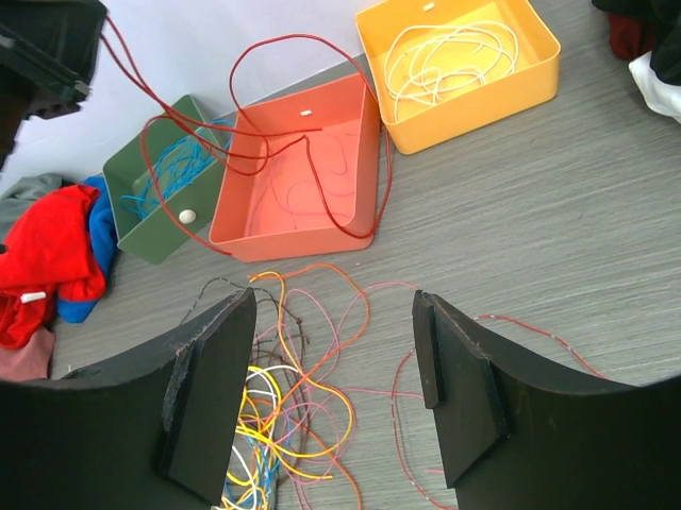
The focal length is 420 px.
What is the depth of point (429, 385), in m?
0.13
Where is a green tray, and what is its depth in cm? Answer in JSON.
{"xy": [152, 238], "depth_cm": 54.5}
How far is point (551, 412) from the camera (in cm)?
5.6
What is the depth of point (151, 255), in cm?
56.4
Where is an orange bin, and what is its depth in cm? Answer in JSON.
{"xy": [471, 106], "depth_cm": 42.8}
